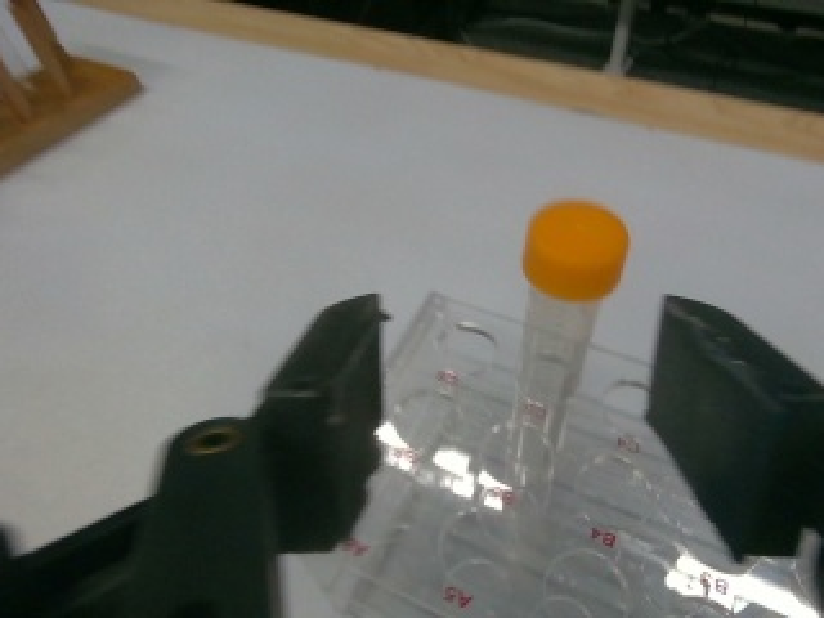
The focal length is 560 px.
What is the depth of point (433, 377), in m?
0.151
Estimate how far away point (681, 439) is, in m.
0.090
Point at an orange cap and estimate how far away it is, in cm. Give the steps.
Pixel: (578, 238)
Edges: (526, 251), (627, 251)
Size in the image = 627 − 526 = 101 px
True size ≈ 2.0 cm
Distance = focal length × true size ÷ size in the image = 560 × 2.0 ÷ 101 = 11.1 cm
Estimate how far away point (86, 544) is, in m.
0.060
